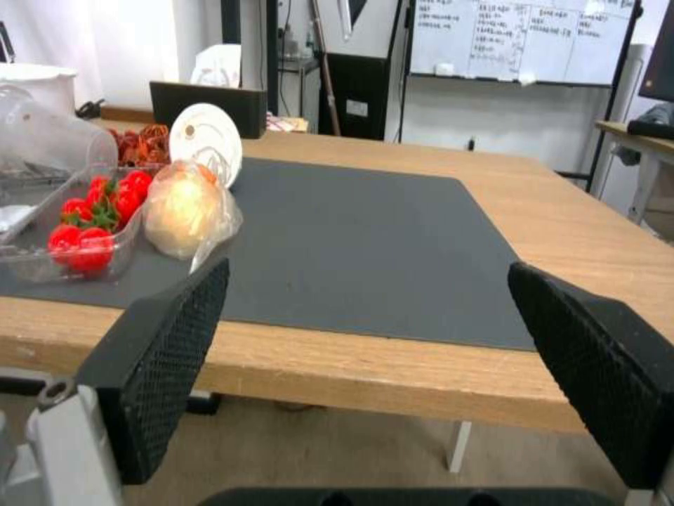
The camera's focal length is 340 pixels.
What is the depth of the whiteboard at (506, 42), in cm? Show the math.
Real size ≈ 145.3 cm
Edge pixels: (411, 42), (623, 42)
Size in pixels = 623 - 411 = 212 px
Distance from the camera = focal length · real size / size in pixels = 340 · 145.3 / 212 = 233.0 cm
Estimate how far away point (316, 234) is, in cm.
37.3
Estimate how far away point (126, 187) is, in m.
0.361
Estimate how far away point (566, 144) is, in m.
2.847
